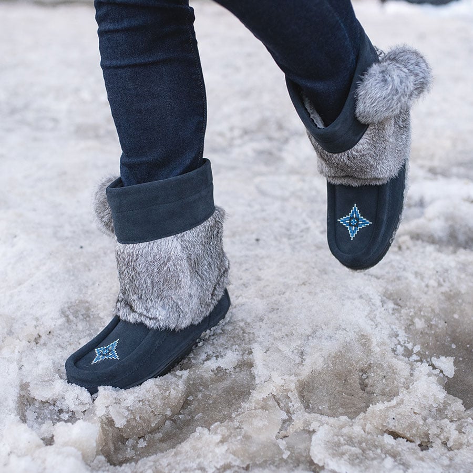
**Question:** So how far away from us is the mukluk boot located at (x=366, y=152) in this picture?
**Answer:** It's about 1003 millimeters away.

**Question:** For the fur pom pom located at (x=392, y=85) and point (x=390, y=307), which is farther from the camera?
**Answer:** Point (x=390, y=307).

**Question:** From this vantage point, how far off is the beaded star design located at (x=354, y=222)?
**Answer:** Estimated at 1090 millimeters.

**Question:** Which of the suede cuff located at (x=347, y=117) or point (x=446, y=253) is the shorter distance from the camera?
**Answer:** That's the suede cuff located at (x=347, y=117).

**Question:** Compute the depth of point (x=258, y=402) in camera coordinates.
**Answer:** I'd estimate 1007 millimeters.

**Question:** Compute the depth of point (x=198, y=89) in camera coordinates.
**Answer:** Roughly 993 millimeters from the viewpoint.

